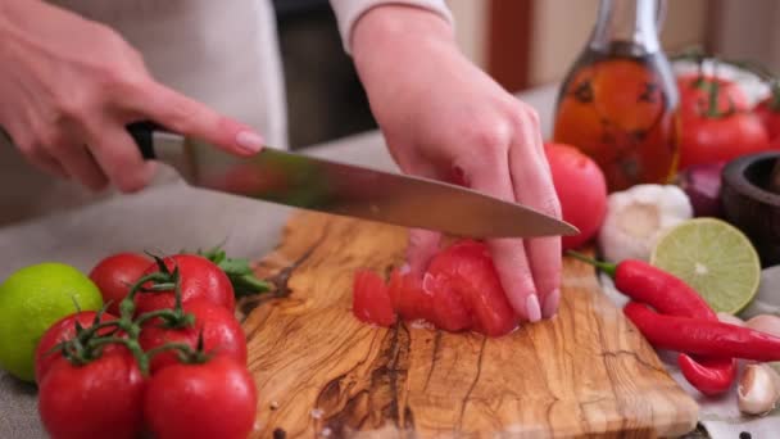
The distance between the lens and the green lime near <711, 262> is 72 cm.
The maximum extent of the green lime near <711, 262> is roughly 6 cm.
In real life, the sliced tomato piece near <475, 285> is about 5 cm long.
